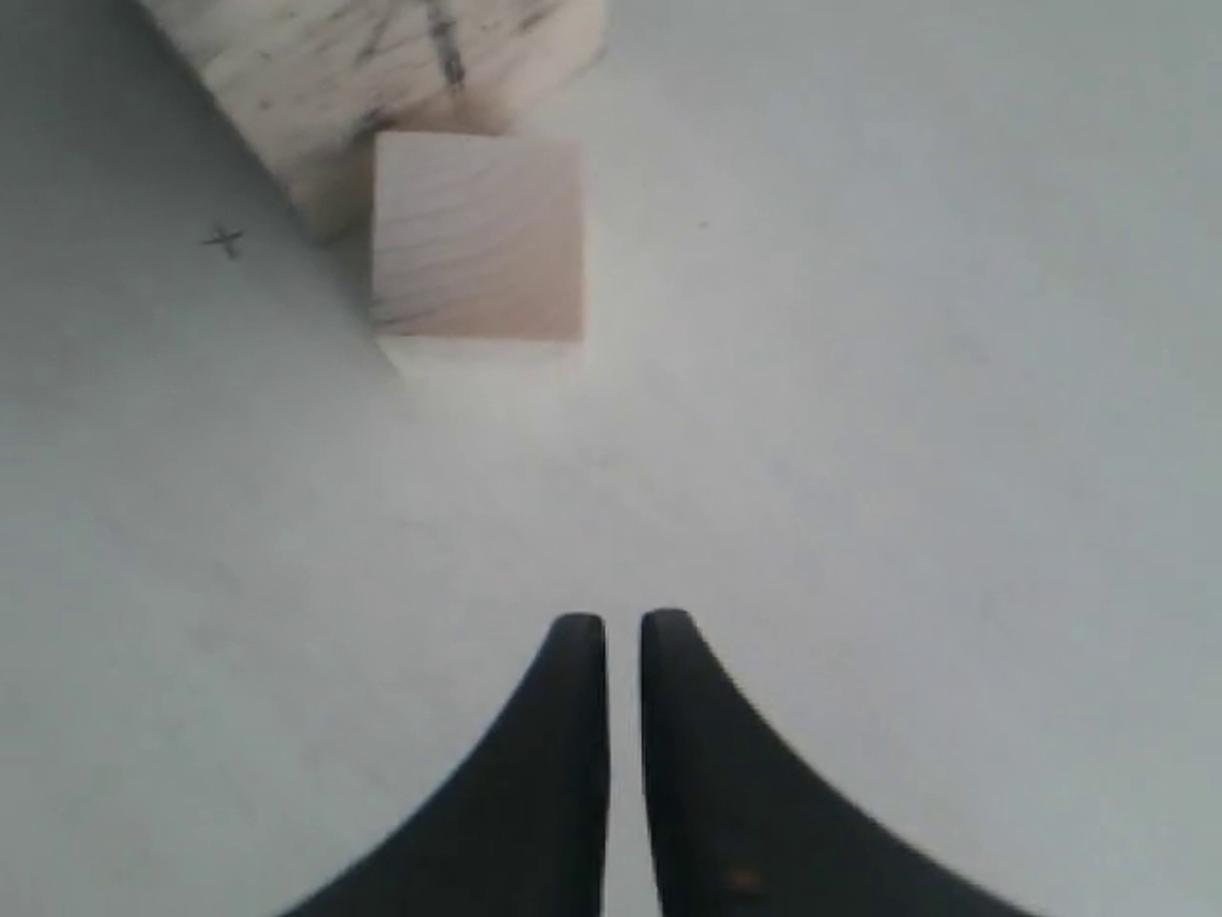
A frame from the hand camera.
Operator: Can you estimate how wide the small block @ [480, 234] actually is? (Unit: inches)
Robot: 1.5 in.
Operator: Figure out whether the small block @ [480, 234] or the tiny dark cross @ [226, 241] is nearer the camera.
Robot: The small block.
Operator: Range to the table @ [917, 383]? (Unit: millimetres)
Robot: 215 mm.
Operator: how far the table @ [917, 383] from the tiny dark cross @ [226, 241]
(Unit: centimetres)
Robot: 15.7 cm.
